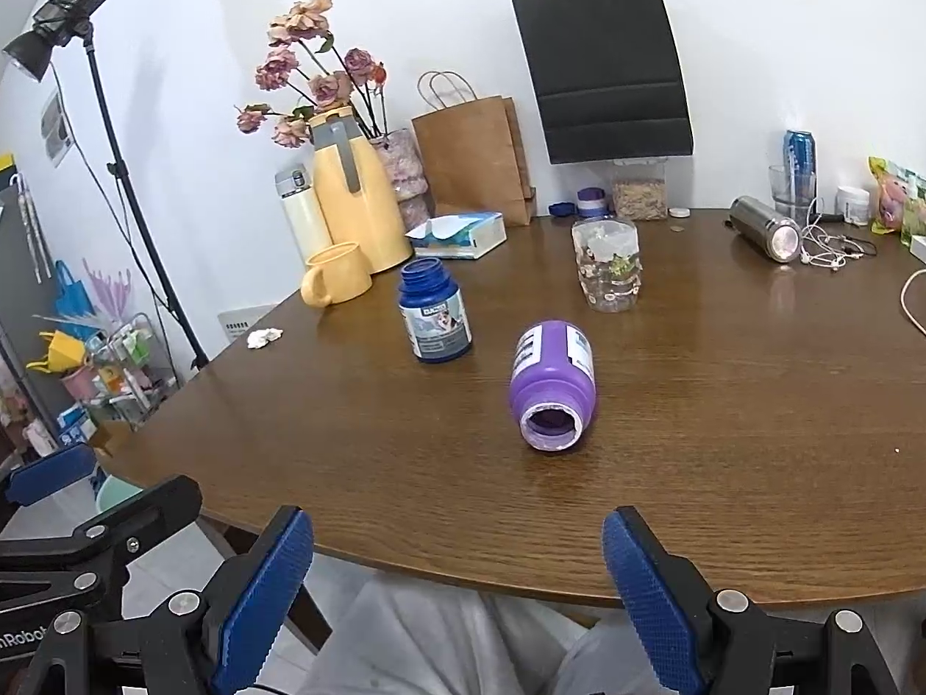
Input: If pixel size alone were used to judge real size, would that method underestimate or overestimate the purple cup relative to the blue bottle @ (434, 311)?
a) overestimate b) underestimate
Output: a) overestimate
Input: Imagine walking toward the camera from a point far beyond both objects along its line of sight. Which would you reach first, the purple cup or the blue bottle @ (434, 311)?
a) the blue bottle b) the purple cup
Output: a) the blue bottle
